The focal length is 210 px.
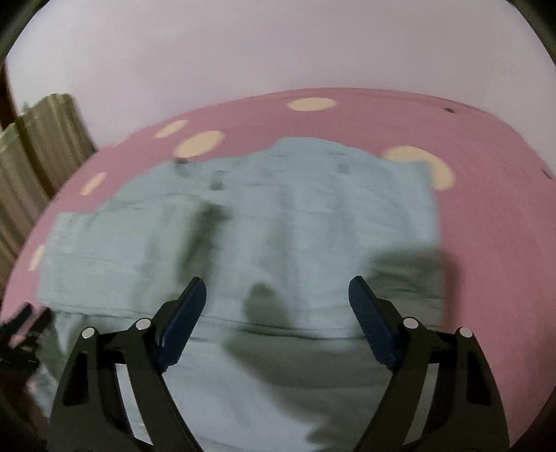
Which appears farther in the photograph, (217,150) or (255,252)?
(217,150)

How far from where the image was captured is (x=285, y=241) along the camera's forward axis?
0.18 meters

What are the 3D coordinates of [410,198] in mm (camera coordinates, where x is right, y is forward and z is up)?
(130, 181, 26)

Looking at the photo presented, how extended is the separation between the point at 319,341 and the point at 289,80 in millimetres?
635

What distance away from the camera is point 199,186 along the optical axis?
0.25m

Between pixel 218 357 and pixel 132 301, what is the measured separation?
0.327 feet

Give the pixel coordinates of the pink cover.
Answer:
[487, 226]

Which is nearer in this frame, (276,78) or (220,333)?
(220,333)

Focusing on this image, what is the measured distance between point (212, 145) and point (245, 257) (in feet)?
0.90

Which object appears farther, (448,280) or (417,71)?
(417,71)

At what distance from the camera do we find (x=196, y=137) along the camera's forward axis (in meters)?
0.41

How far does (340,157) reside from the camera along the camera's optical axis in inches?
9.47

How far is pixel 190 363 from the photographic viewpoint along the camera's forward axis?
113 millimetres

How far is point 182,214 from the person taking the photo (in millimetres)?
223

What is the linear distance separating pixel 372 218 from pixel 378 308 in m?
0.11

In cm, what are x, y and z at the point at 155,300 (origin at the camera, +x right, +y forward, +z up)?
(-10.3, 15.1, -6.3)

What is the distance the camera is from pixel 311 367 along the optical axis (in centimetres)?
11.1

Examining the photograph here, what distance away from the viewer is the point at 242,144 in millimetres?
338
